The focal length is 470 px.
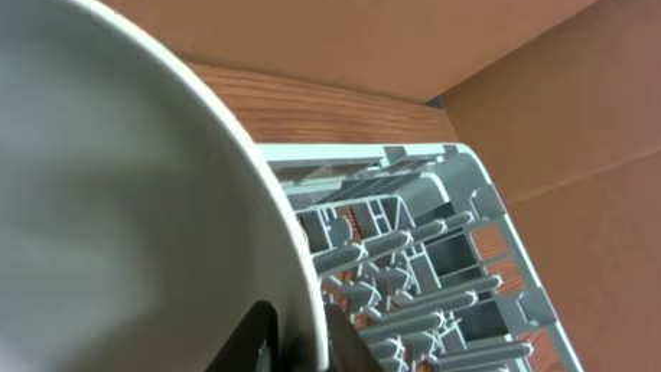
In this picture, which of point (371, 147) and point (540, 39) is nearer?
point (371, 147)

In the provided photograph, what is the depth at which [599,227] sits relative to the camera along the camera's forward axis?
59.7 cm

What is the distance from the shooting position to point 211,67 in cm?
38.3

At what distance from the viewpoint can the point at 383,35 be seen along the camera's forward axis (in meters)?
0.448

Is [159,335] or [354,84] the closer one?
[159,335]

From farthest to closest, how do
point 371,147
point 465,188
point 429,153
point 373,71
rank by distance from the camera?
point 373,71, point 465,188, point 429,153, point 371,147

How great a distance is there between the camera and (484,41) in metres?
0.544

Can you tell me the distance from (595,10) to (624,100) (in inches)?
4.56

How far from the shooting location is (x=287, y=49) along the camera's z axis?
0.409 meters

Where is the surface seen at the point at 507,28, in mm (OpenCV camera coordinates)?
(198, -178, 532)

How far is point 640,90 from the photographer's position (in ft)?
1.847

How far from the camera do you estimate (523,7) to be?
0.500m

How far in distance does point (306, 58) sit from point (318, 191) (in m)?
0.169

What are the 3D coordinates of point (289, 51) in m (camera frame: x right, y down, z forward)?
(-0.037, -0.121, 0.411)

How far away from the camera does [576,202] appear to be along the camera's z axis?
610 mm

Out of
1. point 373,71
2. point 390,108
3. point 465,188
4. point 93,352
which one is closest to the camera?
point 93,352

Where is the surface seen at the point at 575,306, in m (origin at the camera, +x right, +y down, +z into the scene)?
(0.304, 0.149, 0.617)

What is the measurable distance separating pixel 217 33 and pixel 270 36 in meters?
0.049

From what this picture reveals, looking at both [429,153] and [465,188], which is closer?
[429,153]

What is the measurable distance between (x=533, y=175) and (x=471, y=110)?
123mm

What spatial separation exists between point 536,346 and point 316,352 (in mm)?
392

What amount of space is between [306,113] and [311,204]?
0.455 feet

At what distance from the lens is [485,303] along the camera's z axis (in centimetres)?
43.5
